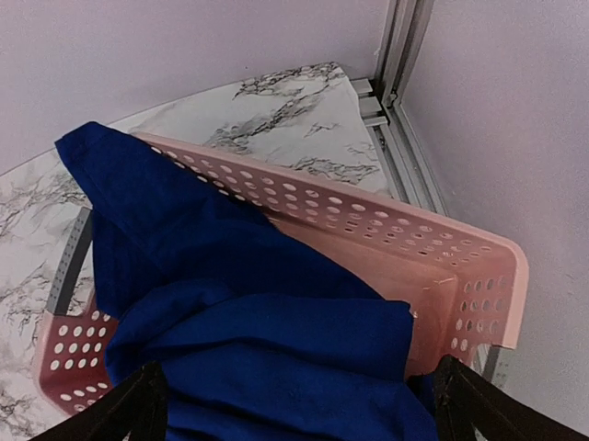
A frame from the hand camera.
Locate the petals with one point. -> no petals visible
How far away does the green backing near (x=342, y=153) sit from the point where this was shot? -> not found
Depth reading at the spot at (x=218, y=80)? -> 30.4 cm
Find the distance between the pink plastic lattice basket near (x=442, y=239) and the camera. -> 18.8 cm
